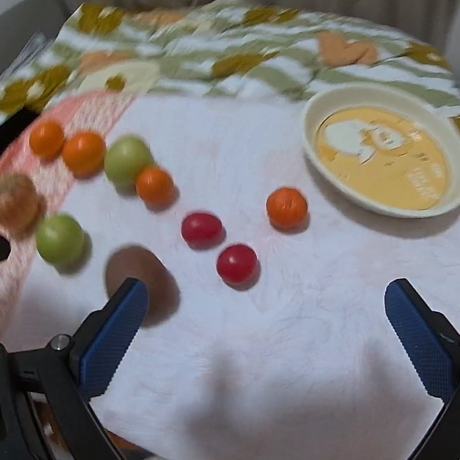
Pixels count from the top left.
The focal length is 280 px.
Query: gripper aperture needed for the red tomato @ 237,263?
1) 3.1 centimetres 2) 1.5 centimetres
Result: 1
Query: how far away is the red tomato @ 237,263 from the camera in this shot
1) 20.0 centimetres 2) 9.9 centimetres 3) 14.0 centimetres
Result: 1
